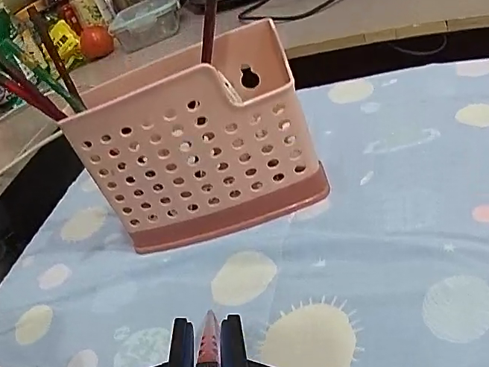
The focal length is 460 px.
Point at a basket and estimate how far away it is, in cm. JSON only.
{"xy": [187, 164], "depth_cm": 36.4}
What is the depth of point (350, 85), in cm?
52.2
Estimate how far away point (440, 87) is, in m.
0.444
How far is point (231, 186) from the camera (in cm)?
37.7
